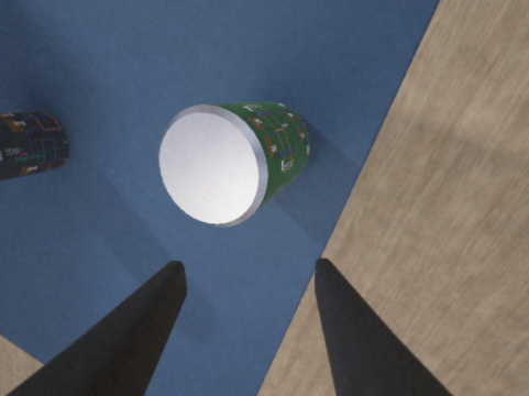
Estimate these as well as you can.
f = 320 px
Which one's closer to my fingers, pixel x=227, y=285 or the can seen at x=231, y=158? Answer: can seen at x=231, y=158
Suppose you drive the end effector forward by 460 millimeters. Would you still come up short of the can seen at x=26, y=144? Reply YES or NO. Answer: NO
For alignment with the can seen at x=26, y=144, how much vertical motion in the tool frame does the gripper need? Give it in mm. Just the number. Positive means up. Answer: 20
